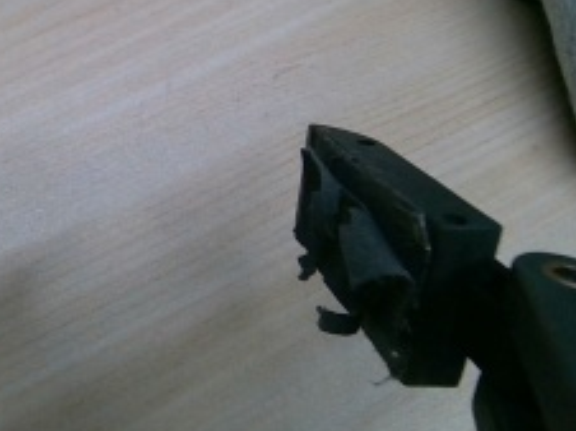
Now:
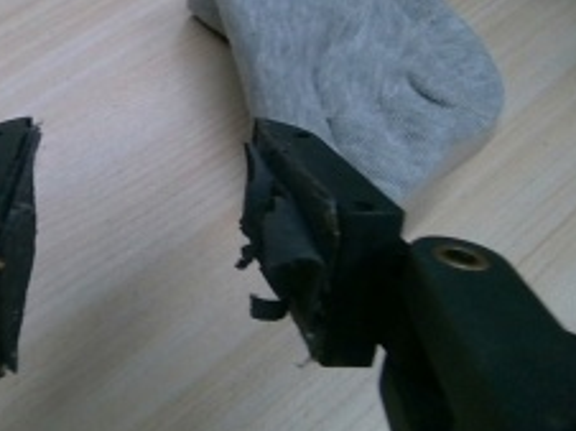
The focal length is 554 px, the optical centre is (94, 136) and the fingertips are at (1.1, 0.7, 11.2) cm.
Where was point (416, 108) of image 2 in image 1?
out of view
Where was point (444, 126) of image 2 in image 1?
out of view
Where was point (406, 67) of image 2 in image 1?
out of view
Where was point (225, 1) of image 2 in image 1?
out of view
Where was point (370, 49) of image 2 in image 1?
out of view
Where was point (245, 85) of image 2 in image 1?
[558, 19]
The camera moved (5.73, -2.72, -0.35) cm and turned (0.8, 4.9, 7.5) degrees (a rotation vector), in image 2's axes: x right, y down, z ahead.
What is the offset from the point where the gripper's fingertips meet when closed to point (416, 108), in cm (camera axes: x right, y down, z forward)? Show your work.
In image 1: out of view, so can't triangulate
Depth by eye ≈ 14.8 cm
Right of the camera = (x - centre x) · depth / focal length = (416 - 94) · 14.8 / 554 = 8.6 cm
Down from the camera = (y - centre y) · depth / focal length = (108 - 136) · 14.8 / 554 = -0.7 cm
From the fingertips = (right, down, depth) - fingertips = (8.6, -0.7, 14.8) - (1.1, 0.7, 11.2) = (7.5, -1.4, 3.6) cm
Between the fingers? no
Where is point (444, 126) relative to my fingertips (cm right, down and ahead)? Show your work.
In image 1: out of view, so can't triangulate
Depth by eye ≈ 14.8 cm
Right of the camera ≈ 9.5 cm
Down from the camera ≈ -0.3 cm
From the fingertips = (right, down, depth) - fingertips = (9.5, -0.3, 14.8) - (1.1, 0.7, 11.2) = (8.4, -1.0, 3.6) cm
Between the fingers? no
